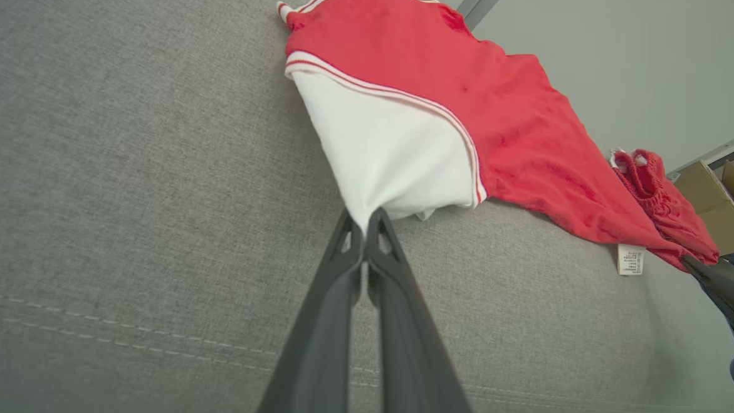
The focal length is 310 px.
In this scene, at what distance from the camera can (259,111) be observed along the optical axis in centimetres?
15.8

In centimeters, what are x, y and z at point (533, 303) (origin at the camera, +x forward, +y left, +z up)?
(20.4, -10.8, -6.3)

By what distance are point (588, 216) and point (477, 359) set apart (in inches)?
6.64

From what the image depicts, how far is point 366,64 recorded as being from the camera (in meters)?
0.191

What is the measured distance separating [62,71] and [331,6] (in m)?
0.150

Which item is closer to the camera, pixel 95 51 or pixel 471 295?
pixel 95 51

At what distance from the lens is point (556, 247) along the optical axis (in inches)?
9.32

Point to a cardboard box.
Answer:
[711, 202]

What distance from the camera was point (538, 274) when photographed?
215mm

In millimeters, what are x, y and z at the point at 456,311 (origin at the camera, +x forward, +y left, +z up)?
(175, -50, -59)

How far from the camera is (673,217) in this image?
1.194 ft

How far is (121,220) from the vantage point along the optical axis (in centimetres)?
11.4

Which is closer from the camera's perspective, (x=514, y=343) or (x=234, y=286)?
(x=234, y=286)

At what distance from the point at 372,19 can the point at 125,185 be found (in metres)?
0.183

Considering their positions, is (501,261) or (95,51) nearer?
(95,51)

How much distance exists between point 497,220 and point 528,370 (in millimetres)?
94

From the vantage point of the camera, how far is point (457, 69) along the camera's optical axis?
0.788 feet

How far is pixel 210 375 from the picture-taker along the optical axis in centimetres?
11.7
